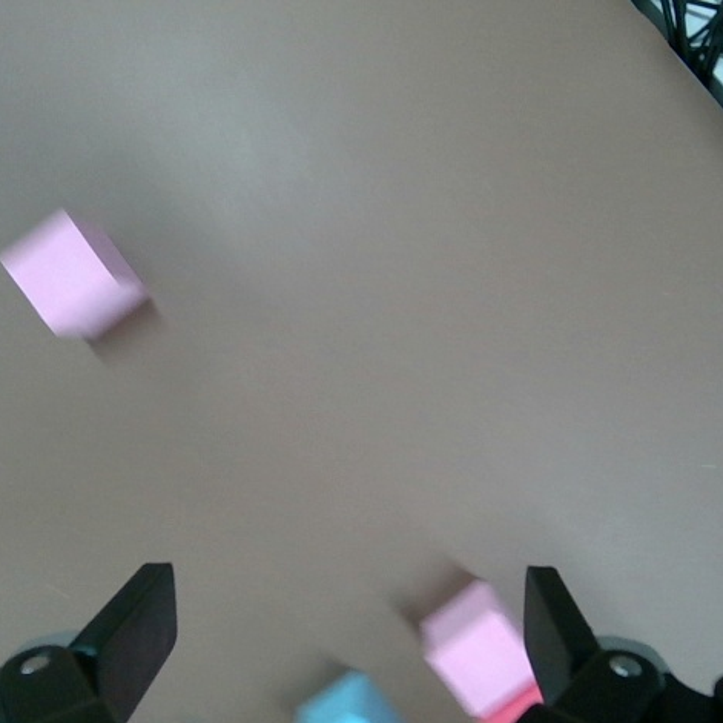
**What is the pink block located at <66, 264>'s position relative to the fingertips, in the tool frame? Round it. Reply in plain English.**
23cm to the left, 12cm up and 29cm forward, relative to the hand.

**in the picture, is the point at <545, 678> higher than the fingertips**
No.

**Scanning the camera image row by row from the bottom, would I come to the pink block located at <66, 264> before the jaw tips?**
No.

